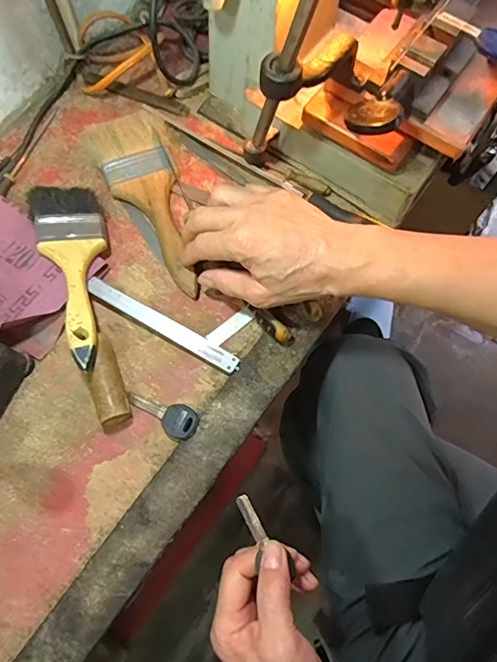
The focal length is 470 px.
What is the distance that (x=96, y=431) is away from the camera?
0.40 m

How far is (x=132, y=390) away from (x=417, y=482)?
0.27 metres

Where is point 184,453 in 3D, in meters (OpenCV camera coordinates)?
(-0.053, 0.101, 0.385)

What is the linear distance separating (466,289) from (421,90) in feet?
0.63

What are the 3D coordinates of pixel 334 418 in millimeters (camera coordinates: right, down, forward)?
(85, 88, 465)

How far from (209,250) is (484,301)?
20.9 centimetres

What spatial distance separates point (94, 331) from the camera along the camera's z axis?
390 mm

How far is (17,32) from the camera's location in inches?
18.28

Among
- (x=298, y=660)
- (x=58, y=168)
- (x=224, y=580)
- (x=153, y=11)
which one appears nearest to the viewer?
(x=298, y=660)

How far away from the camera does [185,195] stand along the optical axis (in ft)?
1.56

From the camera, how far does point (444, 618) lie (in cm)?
38.5

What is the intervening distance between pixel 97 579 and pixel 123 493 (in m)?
0.06

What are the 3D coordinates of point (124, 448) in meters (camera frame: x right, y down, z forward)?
(-0.104, 0.100, 0.393)

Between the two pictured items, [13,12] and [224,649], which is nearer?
[224,649]

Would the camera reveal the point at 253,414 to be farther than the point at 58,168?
No

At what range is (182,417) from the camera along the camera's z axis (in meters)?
0.39

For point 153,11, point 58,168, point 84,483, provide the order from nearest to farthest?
point 84,483, point 153,11, point 58,168

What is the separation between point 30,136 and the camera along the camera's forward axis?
511 mm

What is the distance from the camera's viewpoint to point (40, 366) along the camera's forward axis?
1.375 feet

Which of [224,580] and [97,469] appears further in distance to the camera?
[97,469]

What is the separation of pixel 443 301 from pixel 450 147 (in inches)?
6.15

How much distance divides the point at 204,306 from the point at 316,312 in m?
0.10

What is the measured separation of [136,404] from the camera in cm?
40.4
